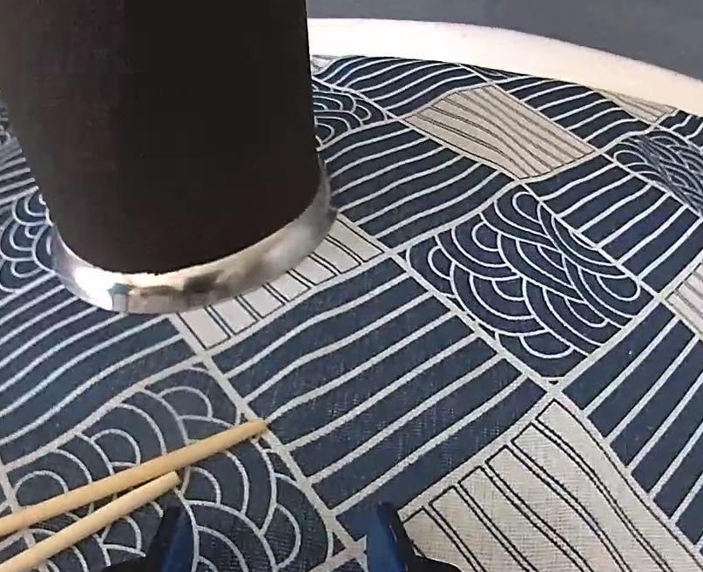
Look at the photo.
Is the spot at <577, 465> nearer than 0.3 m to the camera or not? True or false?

True

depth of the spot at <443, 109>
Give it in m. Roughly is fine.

0.27 m

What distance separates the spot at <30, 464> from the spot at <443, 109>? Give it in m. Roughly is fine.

0.25 m

